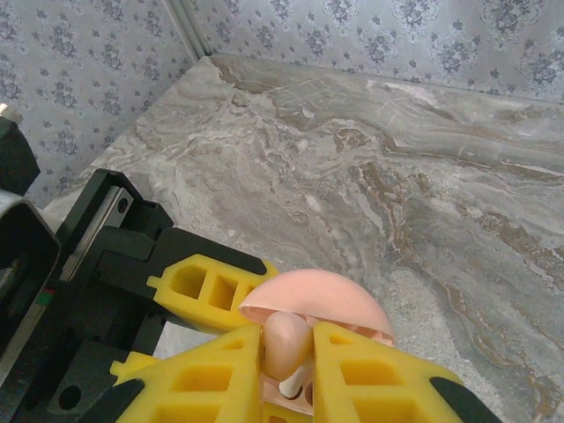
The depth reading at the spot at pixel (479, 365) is 11.8 inches.
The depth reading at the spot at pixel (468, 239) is 14.4 inches.
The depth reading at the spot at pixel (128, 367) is 4.0 inches.
